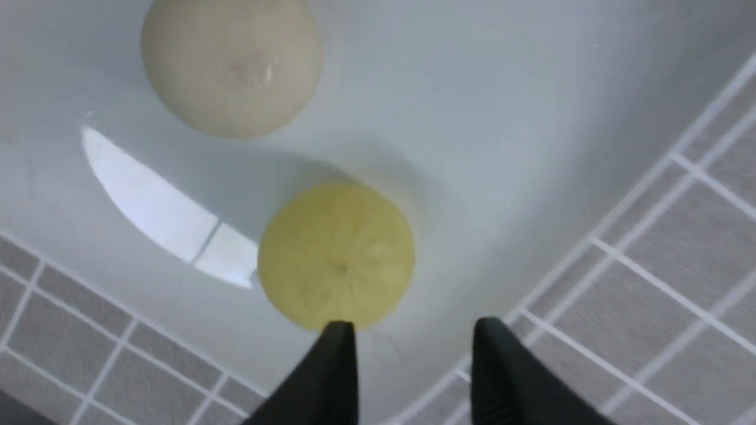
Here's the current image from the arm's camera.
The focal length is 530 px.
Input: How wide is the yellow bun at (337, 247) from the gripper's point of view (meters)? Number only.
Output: 0.054
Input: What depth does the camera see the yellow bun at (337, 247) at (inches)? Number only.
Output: 6.9
